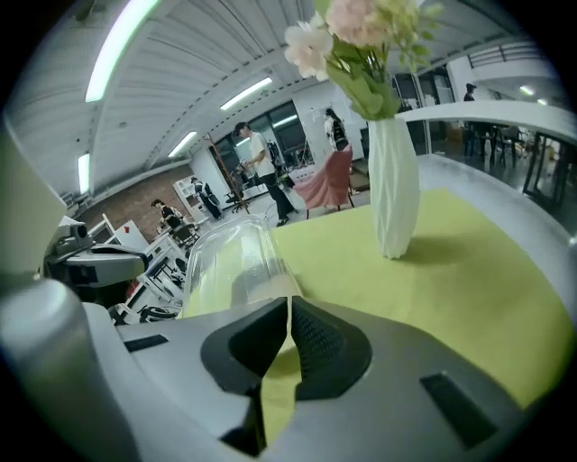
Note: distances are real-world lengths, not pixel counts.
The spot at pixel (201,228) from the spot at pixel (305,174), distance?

3.51 m.

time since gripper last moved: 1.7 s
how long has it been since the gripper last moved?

1.7 seconds

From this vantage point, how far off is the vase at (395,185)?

0.14 m.

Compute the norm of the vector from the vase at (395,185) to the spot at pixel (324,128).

4.14 m.

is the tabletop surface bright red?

no, it's a yellow-green color.

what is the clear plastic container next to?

the vase of flowers

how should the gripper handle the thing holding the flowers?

grip gently and keep it upright

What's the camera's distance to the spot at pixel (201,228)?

3.34 m.

